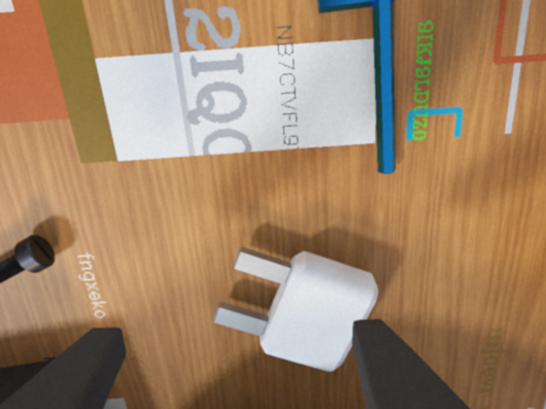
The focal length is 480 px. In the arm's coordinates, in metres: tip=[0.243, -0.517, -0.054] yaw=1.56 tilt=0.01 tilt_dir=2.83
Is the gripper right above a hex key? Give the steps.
Hex key: at (380, 73)
Going straight down, the gripper lands at: (245, 268)
Offset right in the image ≈ 0.041 m
Offset up in the image ≈ 0.062 m
Image right, in the arm's axes = (cos(yaw), sin(yaw)) = (cos(1.56), sin(1.56)) = (0.011, 1.000)
Image up, in the arm's axes = (-sin(yaw), cos(yaw)) = (-1.000, 0.011)
Move = offset right × image right + offset up × image up = 0.041 × (0.011, 1.000) + 0.062 × (-1.000, 0.011) = (-0.062, 0.042) m
New position = tip + move = (0.243, -0.517) + (-0.062, 0.042) = (0.181, -0.475) m
Distance to move = √((-0.062)² + 0.042²) = 0.075 m
Lined up (within 0.02 m)? 0.075 ≥ 0.02, so no
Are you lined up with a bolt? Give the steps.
Bolt: at (25, 258)
Going straight down, the gripper lands at: (245, 268)
Offset right in the image ≈ -0.067 m
Offset up in the image ≈ 0.012 m
Image right, in the arm's axes = (cos(yaw), sin(yaw)) = (cos(1.56), sin(1.56)) = (0.011, 1.000)
Image up, in the arm's axes = (-sin(yaw), cos(yaw)) = (-1.000, 0.011)
Move = offset right × image right + offset up × image up = -0.067 × (0.011, 1.000) + 0.012 × (-1.000, 0.011) = (-0.013, -0.067) m
New position = tip + move = (0.243, -0.517) + (-0.013, -0.067) = (0.230, -0.584) m
Distance to move = √((-0.013)² + (-0.067)²) = 0.068 m
Lined up (within 0.02 m)? 0.068 ≥ 0.02, so no
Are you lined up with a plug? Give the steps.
Plug: at (304, 307)
Going straight down, the gripper lands at: (245, 268)
Offset right in the image ≈ 0.019 m
Offset up in the image ≈ -0.007 m
Image right, in the arm's axes = (cos(yaw), sin(yaw)) = (cos(1.56), sin(1.56)) = (0.011, 1.000)
Image up, in the arm's axes = (-sin(yaw), cos(yaw)) = (-1.000, 0.011)
Move = offset right × image right + offset up × image up = 0.019 × (0.011, 1.000) + (-0.007) × (-1.000, 0.011) = (0.007, 0.019) m
New position = tip + move = (0.243, -0.517) + (0.007, 0.019) = (0.250, -0.498) m
Distance to move = √(0.007² + 0.019²) = 0.02025 m
Lined up (within 0.02 m)? 0.02025 ≥ 0.02, so no
